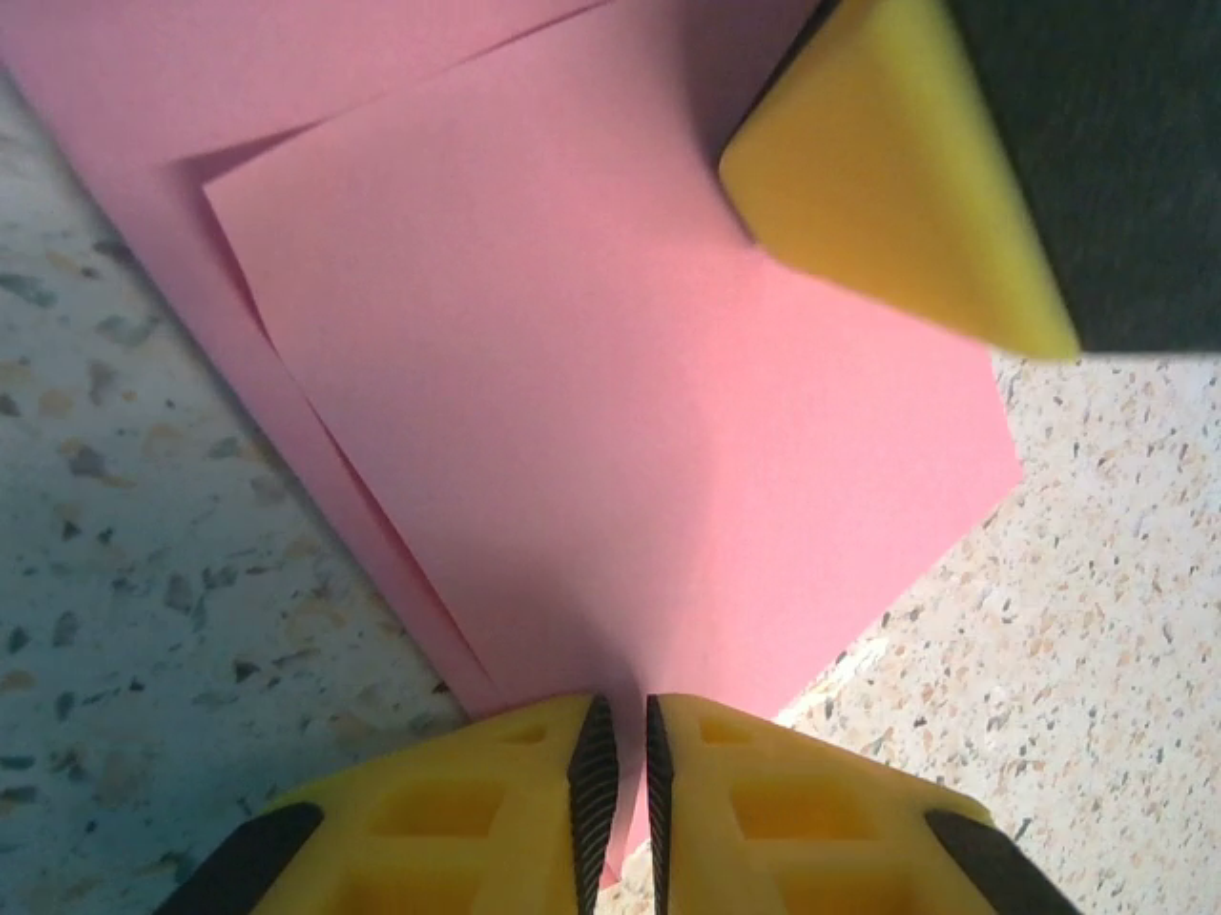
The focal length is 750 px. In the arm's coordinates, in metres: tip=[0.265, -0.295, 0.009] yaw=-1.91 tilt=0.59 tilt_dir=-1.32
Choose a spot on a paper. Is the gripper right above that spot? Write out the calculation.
Paper: pixel (630, 420)
Where the gripper would land: (618, 727)
Gap right in the image ≈ 0.001 m
Gap up in the image ≈ 0.039 m
Image right, in the arm's axes = (cos(yaw), sin(yaw)) = (cos(-1.91), sin(-1.91)) = (-0.333, -0.943)
Image up, in the arm's axes = (-sin(yaw), cos(yaw)) = (0.943, -0.333)
Move = gap right × image right + gap up × image up = 0.001 × (-0.333, -0.943) + 0.039 × (0.943, -0.333) = (0.036, -0.014) m
Goal = tip + move = (0.265, -0.295) + (0.036, -0.014) = (0.301, -0.309) m
Distance to move = √(0.036² + (-0.014)²) = 0.039 m
Lined up (within 0.02 m)? 0.039 ≥ 0.02, so no
